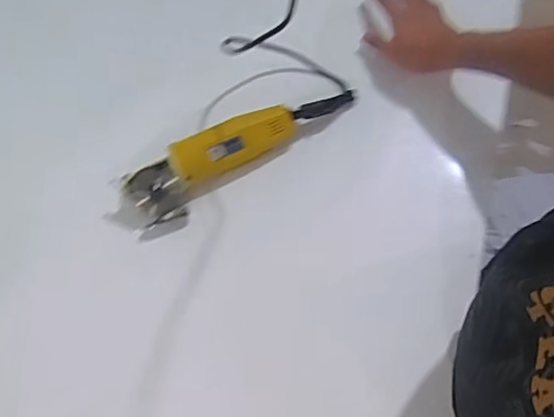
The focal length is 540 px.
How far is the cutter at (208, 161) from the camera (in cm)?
74.1
